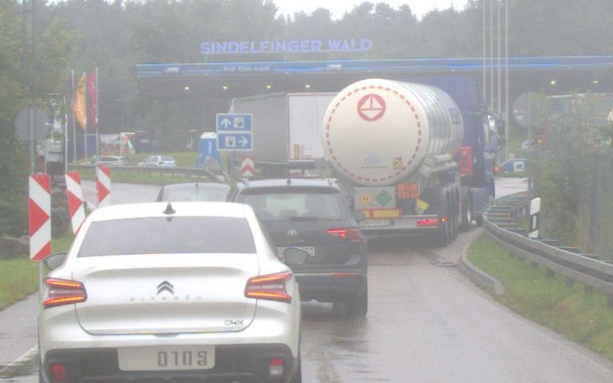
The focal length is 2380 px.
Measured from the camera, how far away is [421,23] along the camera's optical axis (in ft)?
149

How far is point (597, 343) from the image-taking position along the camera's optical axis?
78.3 feet

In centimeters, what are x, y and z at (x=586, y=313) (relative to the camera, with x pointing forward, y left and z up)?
(2746, -325, -141)

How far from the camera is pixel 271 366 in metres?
15.0

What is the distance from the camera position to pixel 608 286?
2918 centimetres

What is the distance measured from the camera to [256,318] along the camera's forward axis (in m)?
15.0

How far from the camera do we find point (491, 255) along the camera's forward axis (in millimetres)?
39372

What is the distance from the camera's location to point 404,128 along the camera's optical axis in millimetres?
45260

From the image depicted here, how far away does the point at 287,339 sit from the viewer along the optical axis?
1500 centimetres

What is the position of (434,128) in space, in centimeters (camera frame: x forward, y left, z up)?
(4520, -244, 119)

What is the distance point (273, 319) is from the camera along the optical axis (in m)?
15.0
